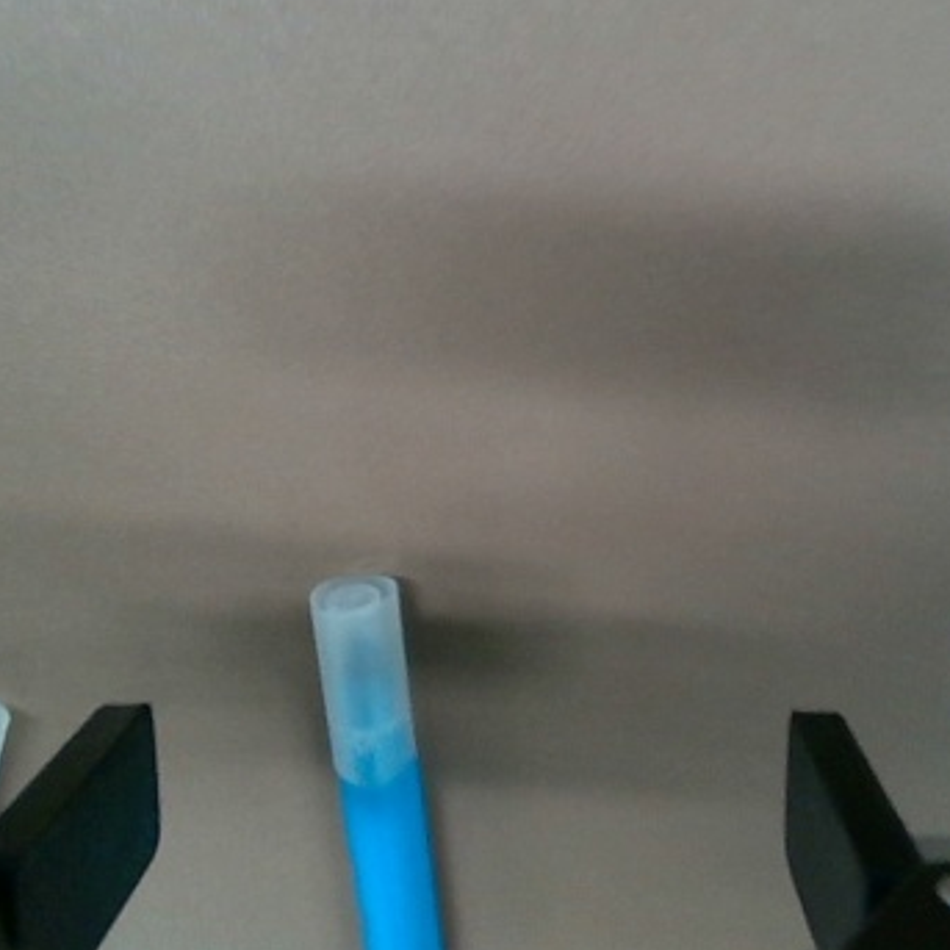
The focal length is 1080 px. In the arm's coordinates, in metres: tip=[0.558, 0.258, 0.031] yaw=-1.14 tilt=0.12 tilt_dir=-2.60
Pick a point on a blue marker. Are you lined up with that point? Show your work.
Blue marker: pixel (355, 607)
Where the gripper would land: (491, 627)
Gap right in the image ≈ -0.024 m
Gap up in the image ≈ 0.008 m
Image right, in the arm's axes = (cos(yaw), sin(yaw)) = (cos(-1.14), sin(-1.14)) = (0.418, -0.909)
Image up, in the arm's axes = (-sin(yaw), cos(yaw)) = (0.909, 0.418)
Move = gap right · image right + gap up · image up = -0.024 · (0.418, -0.909) + 0.008 · (0.909, 0.418) = (-0.003, 0.025) m
New position = tip + move = (0.558, 0.258) + (-0.003, 0.025) = (0.555, 0.283) m
Distance to move = √((-0.003)² + 0.025²) = 0.025 m
Lined up (within 0.02 m)? 0.025 ≥ 0.02, so no
